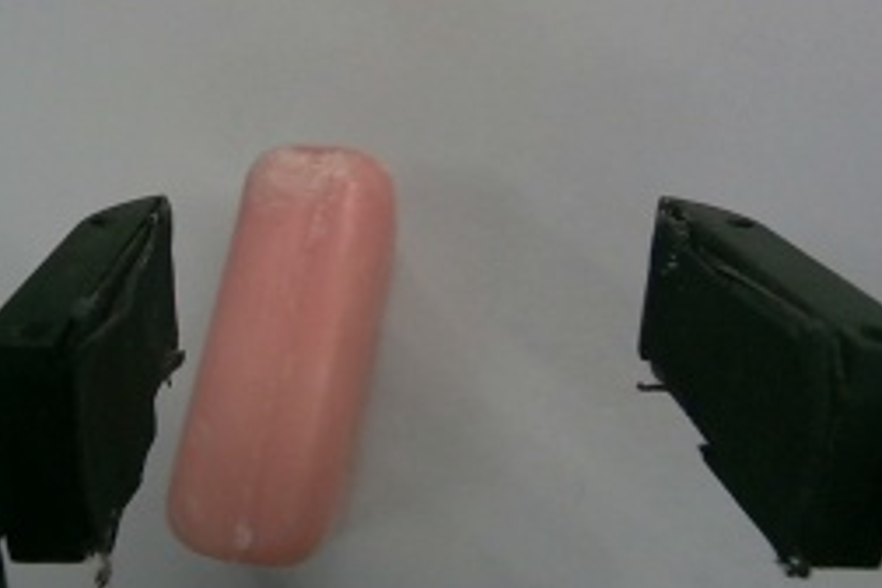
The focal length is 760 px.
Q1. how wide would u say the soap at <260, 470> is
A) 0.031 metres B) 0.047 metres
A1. A

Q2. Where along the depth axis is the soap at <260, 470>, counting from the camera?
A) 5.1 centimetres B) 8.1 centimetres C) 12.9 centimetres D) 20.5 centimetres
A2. C

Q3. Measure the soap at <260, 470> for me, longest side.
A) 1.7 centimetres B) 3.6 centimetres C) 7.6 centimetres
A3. C

